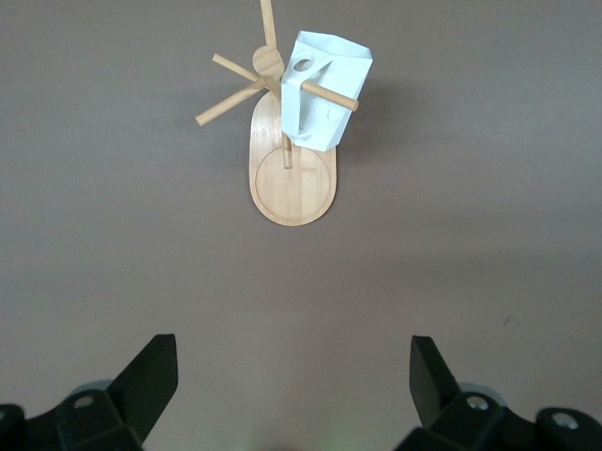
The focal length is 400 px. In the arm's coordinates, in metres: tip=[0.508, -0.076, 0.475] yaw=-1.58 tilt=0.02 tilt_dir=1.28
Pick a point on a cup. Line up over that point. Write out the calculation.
Cup: pixel (334, 68)
Spot straight below the gripper: (317, 223)
Gap right in the image ≈ 0.025 m
Gap up in the image ≈ 0.180 m
Image right, in the arm's axes = (cos(yaw), sin(yaw)) = (cos(-1.58), sin(-1.58)) = (-0.009, -1.000)
Image up, in the arm's axes = (-sin(yaw), cos(yaw)) = (1.000, -0.009)
Move = gap right · image right + gap up · image up = 0.025 · (-0.009, -1.000) + 0.180 · (1.000, -0.009) = (0.180, -0.027) m
New position = tip + move = (0.508, -0.076) + (0.180, -0.027) = (0.688, -0.103) m
Length of the move = √(0.180² + (-0.027)²) = 0.182 m
Lined up before the move (within 0.02 m)? 0.182 ≥ 0.02, so no
